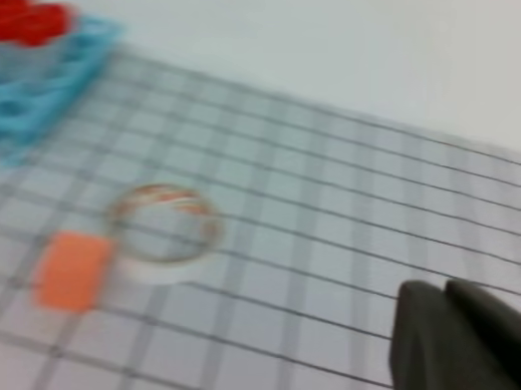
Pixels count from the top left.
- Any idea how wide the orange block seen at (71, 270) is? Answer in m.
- roughly 0.040 metres
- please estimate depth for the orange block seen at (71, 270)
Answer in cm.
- roughly 38.7 centimetres
